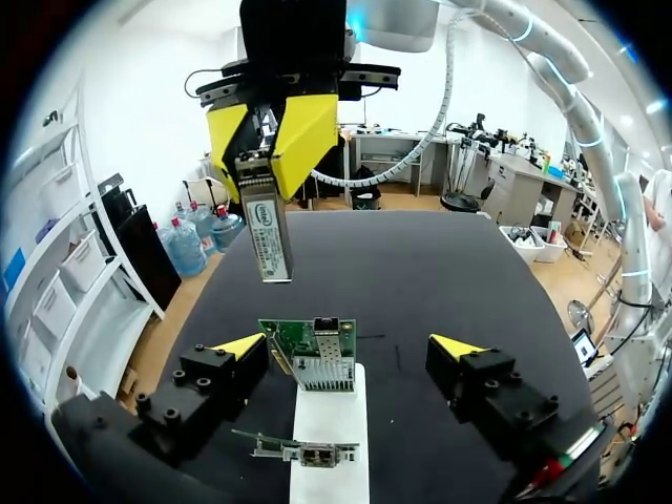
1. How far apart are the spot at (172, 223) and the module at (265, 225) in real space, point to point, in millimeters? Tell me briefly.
Around 1805 mm.
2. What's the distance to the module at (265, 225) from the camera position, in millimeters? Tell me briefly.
Approximately 78 mm.
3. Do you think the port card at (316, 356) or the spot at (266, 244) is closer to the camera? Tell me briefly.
Going with the spot at (266, 244).
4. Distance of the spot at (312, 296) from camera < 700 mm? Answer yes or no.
yes
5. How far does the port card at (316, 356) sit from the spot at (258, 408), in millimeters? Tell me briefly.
I'd say 139 mm.
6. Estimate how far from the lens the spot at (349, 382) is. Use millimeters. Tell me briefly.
195 mm, roughly.
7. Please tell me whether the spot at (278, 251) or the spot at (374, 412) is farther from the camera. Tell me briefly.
It would be the spot at (374, 412).
